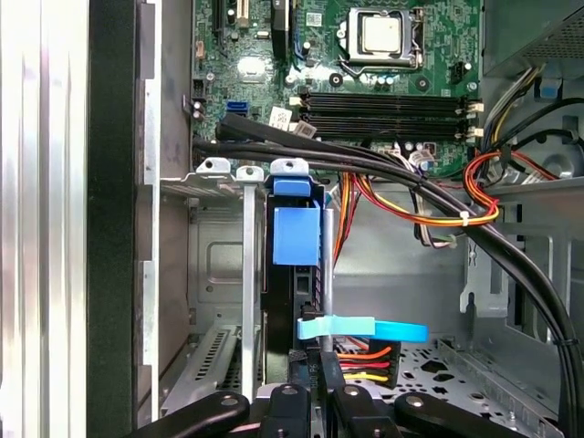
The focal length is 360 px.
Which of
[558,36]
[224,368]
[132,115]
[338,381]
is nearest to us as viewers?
[338,381]

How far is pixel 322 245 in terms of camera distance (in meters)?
0.176

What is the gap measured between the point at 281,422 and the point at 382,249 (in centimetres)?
25.0

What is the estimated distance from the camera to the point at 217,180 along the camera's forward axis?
0.183m

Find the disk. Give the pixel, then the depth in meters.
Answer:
(294, 275), 0.169 meters

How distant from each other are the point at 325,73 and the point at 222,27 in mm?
93

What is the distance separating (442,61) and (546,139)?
0.119 meters

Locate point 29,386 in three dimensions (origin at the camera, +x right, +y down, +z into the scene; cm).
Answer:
(-23.1, 14.3, 31.4)

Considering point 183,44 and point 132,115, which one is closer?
point 132,115

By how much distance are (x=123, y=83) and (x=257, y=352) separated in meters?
0.132

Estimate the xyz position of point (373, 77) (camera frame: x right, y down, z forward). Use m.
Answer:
(0.069, -0.124, 0.305)

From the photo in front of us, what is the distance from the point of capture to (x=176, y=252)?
27.2cm

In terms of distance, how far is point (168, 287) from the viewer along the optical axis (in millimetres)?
246

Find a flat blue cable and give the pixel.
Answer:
[365, 329]

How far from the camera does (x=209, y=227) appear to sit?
12.33 inches

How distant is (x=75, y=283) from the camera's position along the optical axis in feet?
1.028

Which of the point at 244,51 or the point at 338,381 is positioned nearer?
the point at 338,381

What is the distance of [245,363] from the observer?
0.167 meters

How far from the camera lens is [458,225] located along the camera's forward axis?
0.763 ft
